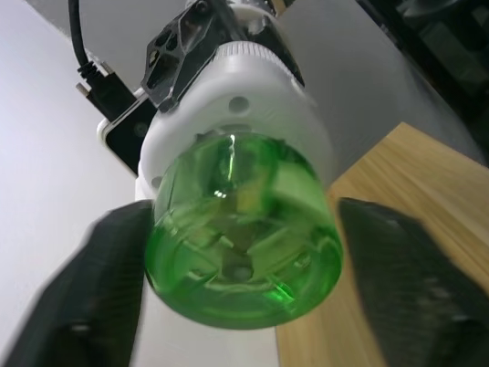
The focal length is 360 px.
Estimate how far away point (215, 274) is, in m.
0.090
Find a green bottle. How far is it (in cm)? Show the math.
Pixel: (243, 255)
Edge pixels: (154, 215), (341, 249)
Size in the image = sqrt((341 - 154)^2 + (249 - 215)^2) = 190 px
Real size: about 4.6 cm
Distance from the camera = focal length * real size / size in the image = 360 * 4.6 / 190 = 8.7 cm
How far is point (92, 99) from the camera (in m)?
0.179
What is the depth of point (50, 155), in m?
0.515
